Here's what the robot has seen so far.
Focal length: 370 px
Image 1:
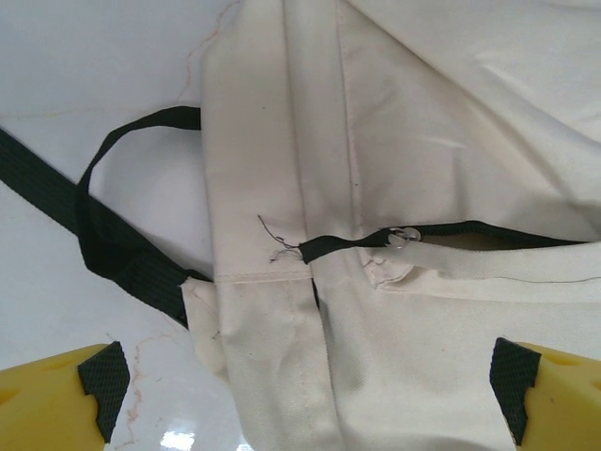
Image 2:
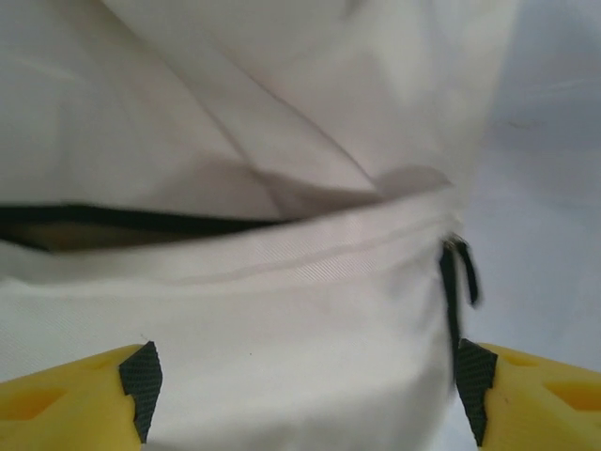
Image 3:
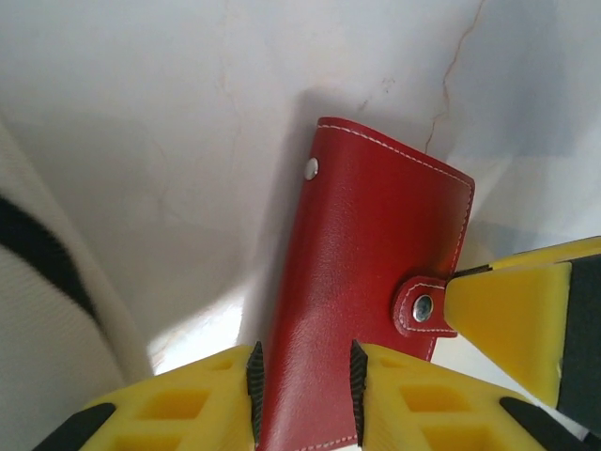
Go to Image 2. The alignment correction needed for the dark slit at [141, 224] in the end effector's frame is 6 cm left and 2 cm up.
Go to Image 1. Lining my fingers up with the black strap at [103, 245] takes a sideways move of 12 cm left.
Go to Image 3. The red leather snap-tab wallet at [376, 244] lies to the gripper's right.
